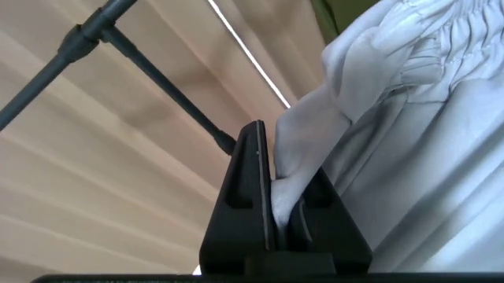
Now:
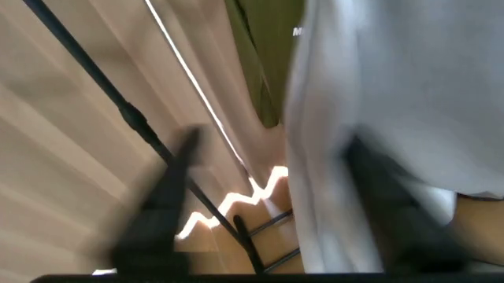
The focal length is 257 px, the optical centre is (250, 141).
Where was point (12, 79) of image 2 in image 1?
[128, 113]
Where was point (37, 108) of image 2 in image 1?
[147, 134]
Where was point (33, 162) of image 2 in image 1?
[148, 177]
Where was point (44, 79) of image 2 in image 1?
[150, 110]
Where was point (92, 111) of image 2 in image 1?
[188, 131]
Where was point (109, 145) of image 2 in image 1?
[205, 158]
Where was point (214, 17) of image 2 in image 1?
[292, 23]
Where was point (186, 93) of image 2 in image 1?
[269, 102]
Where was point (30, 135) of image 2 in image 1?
[144, 156]
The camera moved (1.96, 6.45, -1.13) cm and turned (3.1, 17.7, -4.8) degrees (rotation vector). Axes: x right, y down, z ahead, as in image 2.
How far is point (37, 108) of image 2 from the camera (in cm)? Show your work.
Match in image 1: (147, 134)
Lens distortion: small
Without the rotation = (147, 134) rotated by (-3.1, -17.7, 4.8) degrees = (39, 134)
Shift in y = 134 - 108 = 26 px
Pixels from centre = 134 - 141 = -7 px
Depth = (focal length · move down - pixels from centre · move ahead) / shift = (257 · 6.45 - (-7) · (-1.13)) / 26 = (1657.65 - 7.91) / 26 = 1649.74 / 26 = 63.5 cm
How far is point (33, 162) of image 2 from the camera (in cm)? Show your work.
Match in image 1: (148, 177)
Lens distortion: small
Without the rotation = (148, 177) rotated by (-3.1, -17.7, 4.8) degrees = (33, 186)
Shift in y = 186 - 162 = 24 px
Pixels from centre = 186 - 141 = 45 px
Depth = (focal length · move down - pixels from centre · move ahead) / shift = (257 · 6.45 - 45 · (-1.13)) / 24 = (1657.65 - (-50.85)) / 24 = 1708.5 / 24 = 71.2 cm
